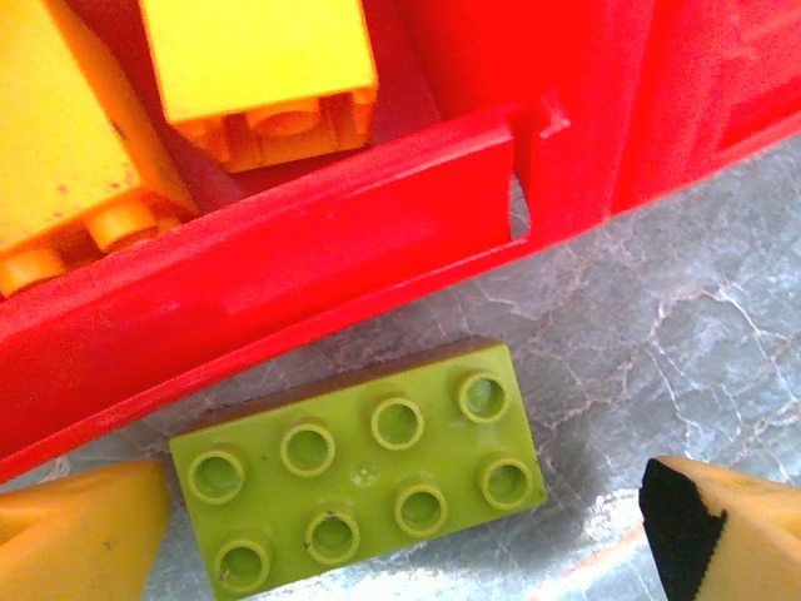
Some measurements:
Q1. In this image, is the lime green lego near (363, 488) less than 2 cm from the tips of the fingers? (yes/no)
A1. yes

